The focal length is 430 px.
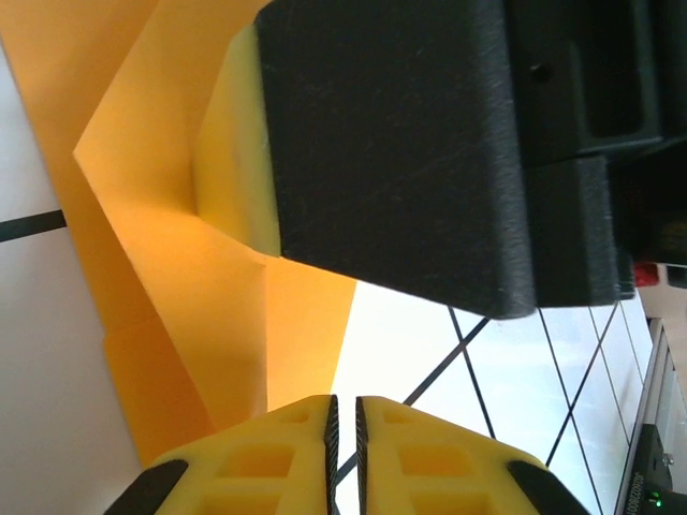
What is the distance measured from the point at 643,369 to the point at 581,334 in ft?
0.646

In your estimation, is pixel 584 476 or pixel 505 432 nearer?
pixel 505 432

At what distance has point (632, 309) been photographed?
0.464 m

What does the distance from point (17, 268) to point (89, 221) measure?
1.8cm

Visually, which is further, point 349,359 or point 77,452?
point 349,359

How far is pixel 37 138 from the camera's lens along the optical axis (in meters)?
0.094

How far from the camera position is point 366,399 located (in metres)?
0.086

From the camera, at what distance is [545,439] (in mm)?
251

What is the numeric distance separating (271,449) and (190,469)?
14 millimetres

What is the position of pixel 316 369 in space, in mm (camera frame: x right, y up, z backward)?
(-8, -35, -137)

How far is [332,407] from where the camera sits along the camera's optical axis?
0.085 meters

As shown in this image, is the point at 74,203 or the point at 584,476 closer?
the point at 74,203

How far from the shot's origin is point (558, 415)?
27.0 centimetres

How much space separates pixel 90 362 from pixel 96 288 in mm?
17

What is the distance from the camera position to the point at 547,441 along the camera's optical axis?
0.829 ft

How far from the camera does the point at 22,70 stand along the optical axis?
93 mm

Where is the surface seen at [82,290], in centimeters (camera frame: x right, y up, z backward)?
(-5.8, -0.7, -9.5)

